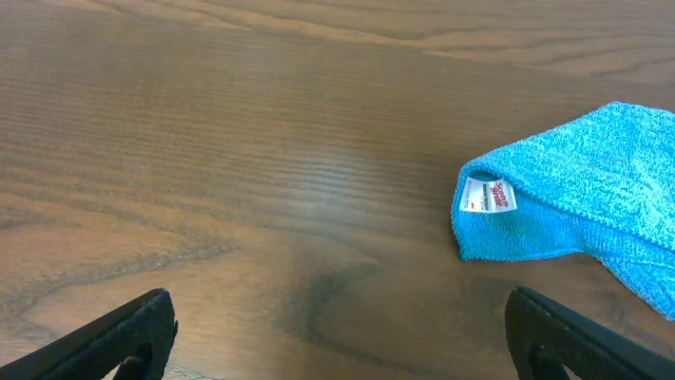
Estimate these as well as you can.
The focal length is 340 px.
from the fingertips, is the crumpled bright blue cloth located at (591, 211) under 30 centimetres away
Yes.
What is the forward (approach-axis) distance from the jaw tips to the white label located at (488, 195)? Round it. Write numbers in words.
Eleven centimetres.
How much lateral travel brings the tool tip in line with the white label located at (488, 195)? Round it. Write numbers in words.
Nine centimetres right.
